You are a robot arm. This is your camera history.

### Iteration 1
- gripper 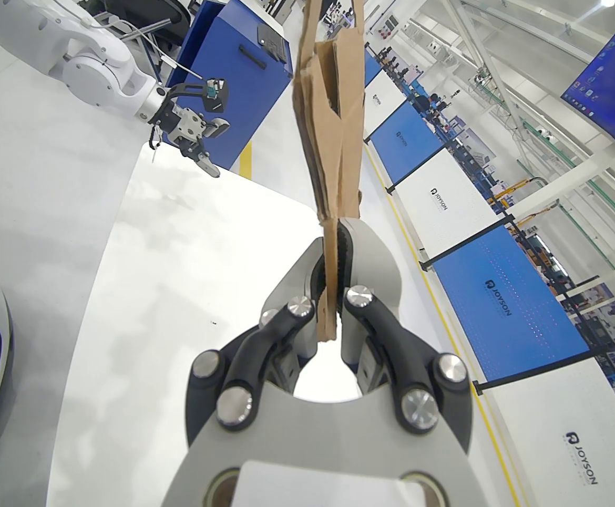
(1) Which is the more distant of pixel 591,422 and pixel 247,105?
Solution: pixel 591,422
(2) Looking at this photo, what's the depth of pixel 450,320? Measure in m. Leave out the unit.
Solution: 2.98
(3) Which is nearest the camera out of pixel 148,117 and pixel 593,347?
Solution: pixel 148,117

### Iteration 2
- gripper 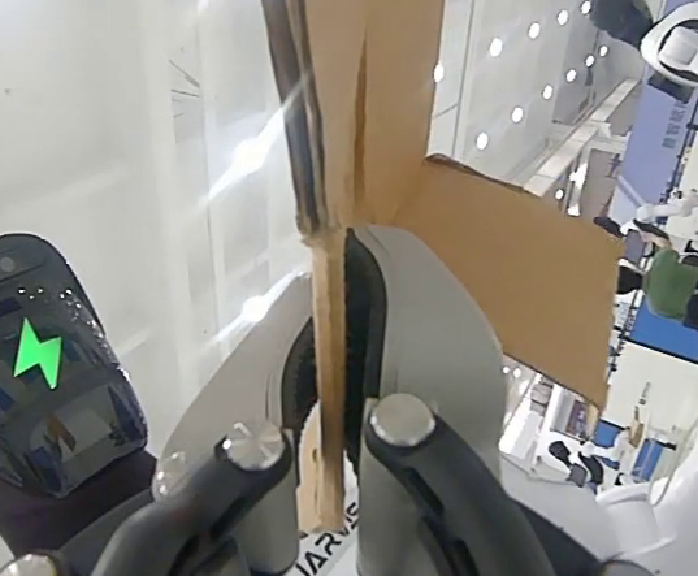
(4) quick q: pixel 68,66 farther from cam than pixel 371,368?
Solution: Yes.

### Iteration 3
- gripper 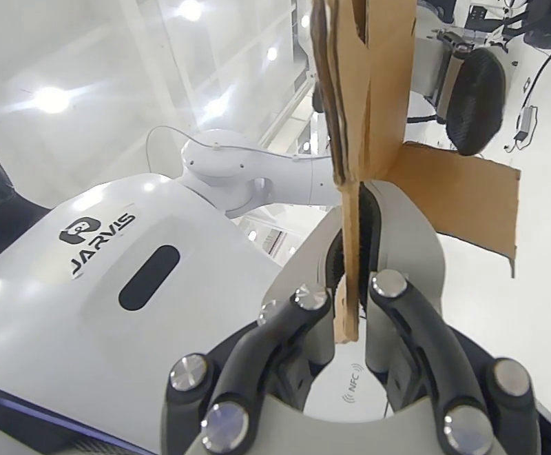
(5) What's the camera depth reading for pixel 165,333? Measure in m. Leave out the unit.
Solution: 0.33
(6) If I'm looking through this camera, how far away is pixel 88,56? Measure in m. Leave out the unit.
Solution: 4.13
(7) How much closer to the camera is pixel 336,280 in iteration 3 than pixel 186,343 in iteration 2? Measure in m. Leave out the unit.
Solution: 5.21
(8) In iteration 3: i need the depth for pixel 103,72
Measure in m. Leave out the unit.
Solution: 4.30
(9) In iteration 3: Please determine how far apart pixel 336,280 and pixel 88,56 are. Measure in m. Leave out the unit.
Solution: 5.02
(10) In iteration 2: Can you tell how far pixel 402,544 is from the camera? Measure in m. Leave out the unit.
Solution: 0.09
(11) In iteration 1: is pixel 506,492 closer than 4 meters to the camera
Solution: Yes.
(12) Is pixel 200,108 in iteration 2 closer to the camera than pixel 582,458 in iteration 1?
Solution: No.
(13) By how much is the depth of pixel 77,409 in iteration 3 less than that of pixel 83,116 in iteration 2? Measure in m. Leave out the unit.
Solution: 4.22
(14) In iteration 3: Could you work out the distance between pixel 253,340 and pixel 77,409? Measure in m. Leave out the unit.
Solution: 0.29
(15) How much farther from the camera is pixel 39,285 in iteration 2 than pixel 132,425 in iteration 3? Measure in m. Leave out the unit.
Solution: 0.15
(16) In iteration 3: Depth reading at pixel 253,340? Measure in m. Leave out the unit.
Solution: 0.08
